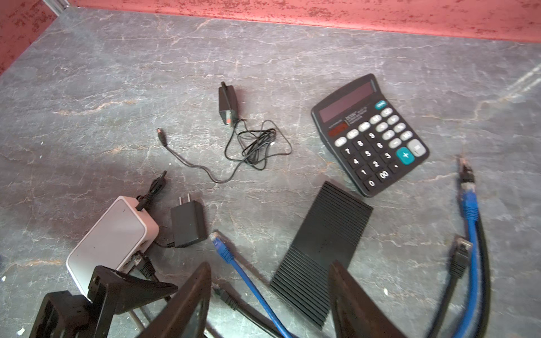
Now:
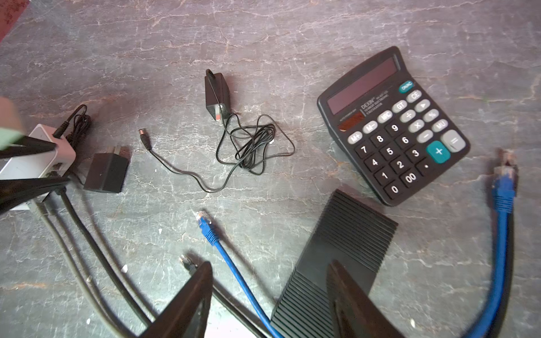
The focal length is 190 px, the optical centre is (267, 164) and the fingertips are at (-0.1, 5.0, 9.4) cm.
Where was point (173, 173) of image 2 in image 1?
[186, 167]
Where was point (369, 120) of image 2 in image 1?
[352, 128]
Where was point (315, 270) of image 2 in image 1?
[307, 245]
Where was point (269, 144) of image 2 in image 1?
[270, 146]
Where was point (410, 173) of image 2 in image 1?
[384, 171]
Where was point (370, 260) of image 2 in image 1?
[351, 239]
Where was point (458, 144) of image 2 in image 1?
[420, 150]
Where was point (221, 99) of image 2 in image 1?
[232, 106]
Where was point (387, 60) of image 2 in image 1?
[365, 84]
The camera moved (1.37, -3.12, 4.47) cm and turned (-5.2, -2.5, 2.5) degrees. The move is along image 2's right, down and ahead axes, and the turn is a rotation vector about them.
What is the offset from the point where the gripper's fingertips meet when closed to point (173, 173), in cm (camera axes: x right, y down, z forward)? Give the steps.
Same point in image 1: (186, 167)
Lens distortion: small
With the camera's turn undone = (186, 167) rotated by (5.2, 2.5, -2.5) degrees = (195, 153)
Parallax in x = 195 - 173 = 22 px
Pixels from centre = 195 - 267 = -72 px
Depth = (focal length * move right - pixels from centre * move ahead) / parallax = (190 * 1.37 - (-72) * 4.47) / 22 = (260.3 - (-321.84)) / 22 = 582.14 / 22 = 26.5 cm
Right of the camera = (x - centre x) * depth / focal length = (173 - 267) * 26.5 / 190 = -13.1 cm
Down from the camera = (y - centre y) * depth / focal length = (173 - 164) * 26.5 / 190 = 1.3 cm
Offset = (right, down, depth) - fingertips = (-13.1, 1.3, 26.5) - (-0.1, 5.0, 9.4) = (-13.0, -3.7, 17.1) cm
Between the fingers? no
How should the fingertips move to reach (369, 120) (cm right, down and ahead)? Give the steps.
Same point in image 1: (352, 128)
Lens distortion: small
With the camera's turn undone = (352, 128) rotated by (5.2, 2.5, -2.5) degrees = (362, 105)
Parallax in y = 105 - 120 = -15 px
Pixels from centre = 105 - 164 = -59 px
Depth = (focal length * move down - pixels from centre * move ahead) / parallax = (190 * (-3.12) - (-59) * 4.47) / (-15) = (-592.8 - (-263.73)) / (-15) = -329.07 / (-15) = 21.9 cm
Right of the camera ~ 11.8 cm
Down from the camera ~ -4.7 cm
Offset = (right, down, depth) - fingertips = (11.8, -4.7, 21.9) - (-0.1, 5.0, 9.4) = (11.9, -9.7, 12.5) cm
Between the fingers? no
